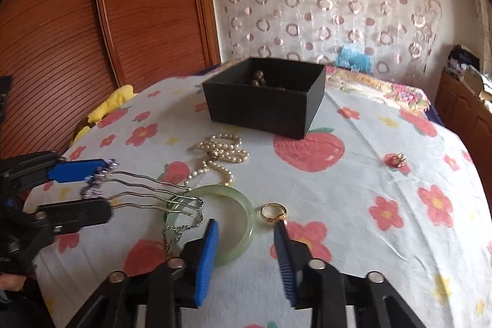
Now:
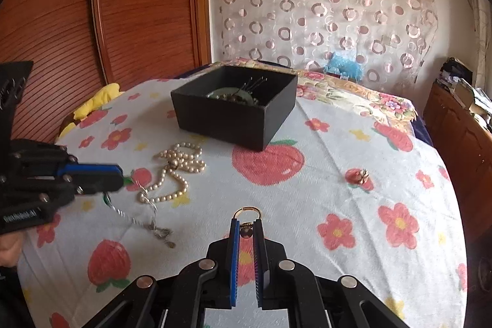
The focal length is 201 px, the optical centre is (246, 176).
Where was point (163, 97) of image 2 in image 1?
[187, 92]
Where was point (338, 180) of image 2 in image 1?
[378, 165]
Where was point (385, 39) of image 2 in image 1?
[391, 30]
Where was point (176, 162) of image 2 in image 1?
[216, 152]
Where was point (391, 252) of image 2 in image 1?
[433, 230]
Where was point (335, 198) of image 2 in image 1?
[379, 182]
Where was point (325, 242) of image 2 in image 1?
[378, 223]
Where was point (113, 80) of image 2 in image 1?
[125, 83]
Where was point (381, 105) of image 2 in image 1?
[394, 96]
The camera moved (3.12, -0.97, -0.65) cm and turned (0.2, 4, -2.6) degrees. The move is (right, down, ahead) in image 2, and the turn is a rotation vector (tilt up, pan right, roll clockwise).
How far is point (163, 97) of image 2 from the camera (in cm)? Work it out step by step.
In image 1: (187, 92)
Lens distortion: too large to triangulate
Depth by eye ≈ 34.8 cm
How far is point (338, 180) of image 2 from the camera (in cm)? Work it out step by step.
In image 1: (378, 165)
Lens distortion: too large to triangulate
Depth by eye ≈ 19.2 cm
